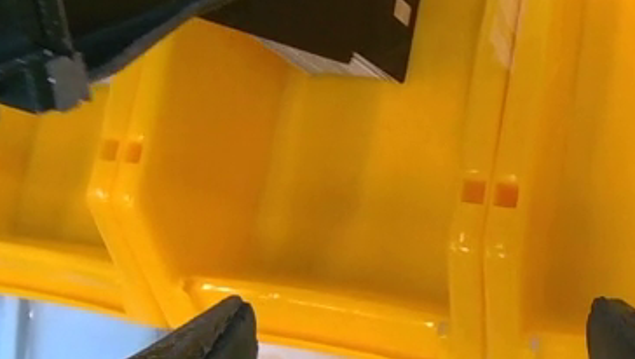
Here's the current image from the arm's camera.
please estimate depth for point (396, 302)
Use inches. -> Its depth is about 9.9 in.
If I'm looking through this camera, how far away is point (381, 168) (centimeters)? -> Estimated at 30.4 cm.
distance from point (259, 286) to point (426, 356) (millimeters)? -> 63 mm or so.
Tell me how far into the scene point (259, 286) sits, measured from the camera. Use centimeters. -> Approximately 26.5 cm.
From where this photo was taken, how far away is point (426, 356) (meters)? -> About 0.242 m from the camera.
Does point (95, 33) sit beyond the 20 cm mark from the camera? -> no
